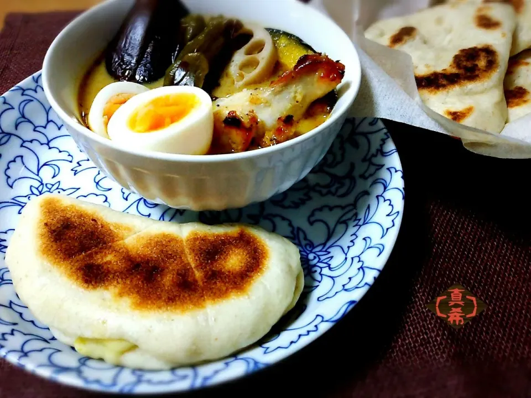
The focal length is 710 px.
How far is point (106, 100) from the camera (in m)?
0.380
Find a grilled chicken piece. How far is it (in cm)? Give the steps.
Position in the image: (273, 105)
Endpoints: (212, 144), (341, 63)
Span in the image = √((341 − 212)² + (144 − 63)²) = 152 px
Actual span ≈ 7.8 cm
Depth = focal length × actual span ÷ span in the image = 710 × 7.8 ÷ 152 = 36.4 cm
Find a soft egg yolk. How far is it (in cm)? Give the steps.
Position in the image: (162, 112)
Endpoints: (129, 125), (198, 98)
Span in the image = √((198 − 129)² + (125 − 98)²) = 74 px
Actual span ≈ 3.8 cm
Depth = focal length × actual span ÷ span in the image = 710 × 3.8 ÷ 74 = 36.5 cm
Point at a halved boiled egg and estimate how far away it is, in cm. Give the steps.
Position in the image: (166, 121)
Endpoints: (108, 124), (212, 118)
Span in the image = √((212 − 108)² + (124 − 118)²) = 104 px
Actual span ≈ 5.3 cm
Depth = focal length × actual span ÷ span in the image = 710 × 5.3 ÷ 104 = 36.2 cm
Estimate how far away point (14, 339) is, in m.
0.317
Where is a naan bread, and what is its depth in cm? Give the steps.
Position in the image: (149, 282)
Endpoints: (5, 260), (295, 302)
Span in the image = √((295 − 5)² + (302 − 260)²) = 293 px
Actual span ≈ 13.6 cm
Depth = focal length × actual span ÷ span in the image = 710 × 13.6 ÷ 293 = 33.0 cm
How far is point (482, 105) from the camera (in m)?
0.424
